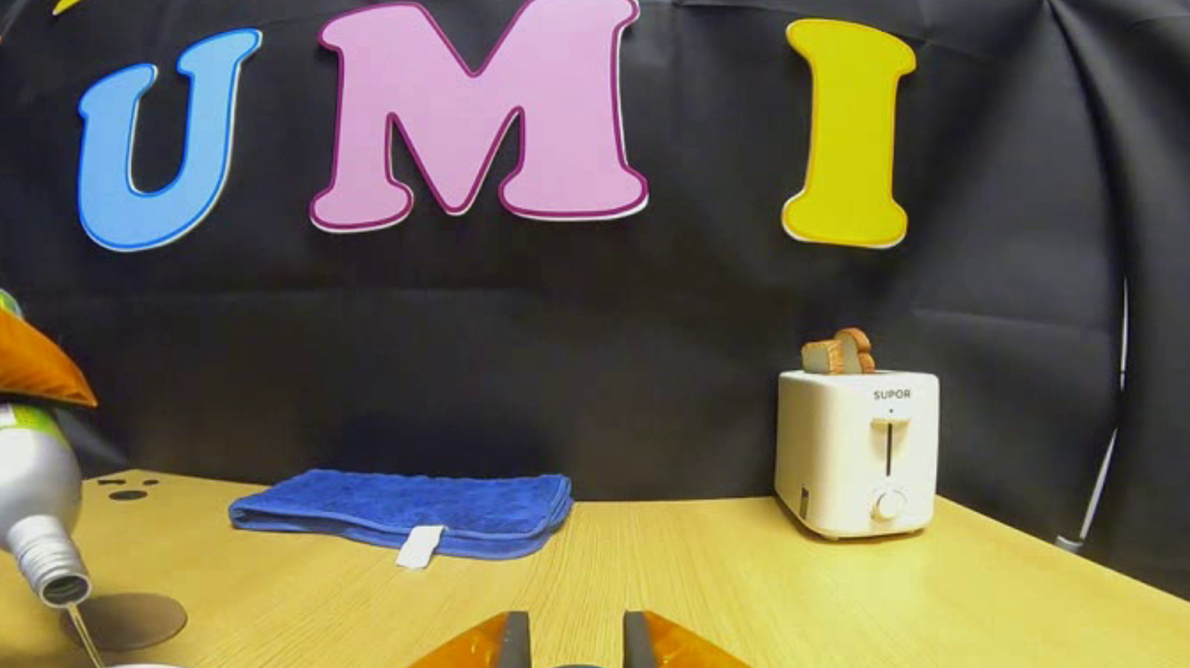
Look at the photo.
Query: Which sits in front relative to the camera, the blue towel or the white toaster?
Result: The white toaster
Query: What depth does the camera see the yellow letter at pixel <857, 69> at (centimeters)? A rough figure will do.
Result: About 50 cm
